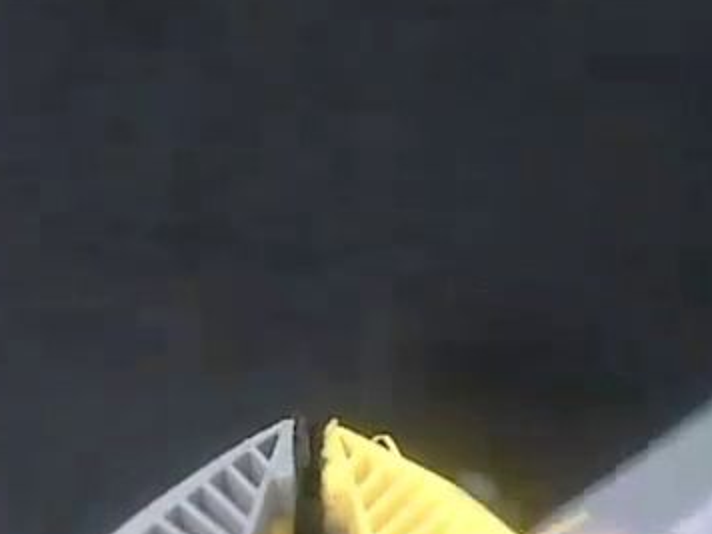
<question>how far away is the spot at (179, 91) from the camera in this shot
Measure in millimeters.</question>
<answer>I'd say 171 millimeters.</answer>
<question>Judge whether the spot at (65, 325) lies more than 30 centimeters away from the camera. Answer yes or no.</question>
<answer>No.</answer>
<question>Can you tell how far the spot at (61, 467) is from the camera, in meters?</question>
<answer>I'd estimate 0.170 meters.</answer>
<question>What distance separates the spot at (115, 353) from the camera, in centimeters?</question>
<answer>17.0 centimeters from the camera.</answer>
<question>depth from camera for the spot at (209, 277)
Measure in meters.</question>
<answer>Approximately 0.168 meters.</answer>
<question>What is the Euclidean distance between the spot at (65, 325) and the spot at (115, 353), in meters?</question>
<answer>Around 0.011 meters.</answer>
